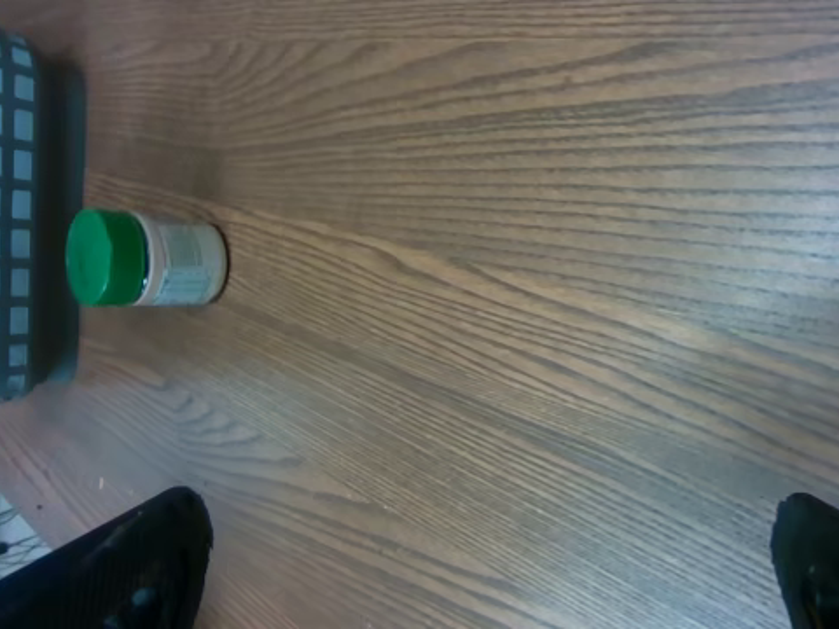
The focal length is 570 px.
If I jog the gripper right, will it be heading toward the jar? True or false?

False

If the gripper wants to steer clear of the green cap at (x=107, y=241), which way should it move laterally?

Right

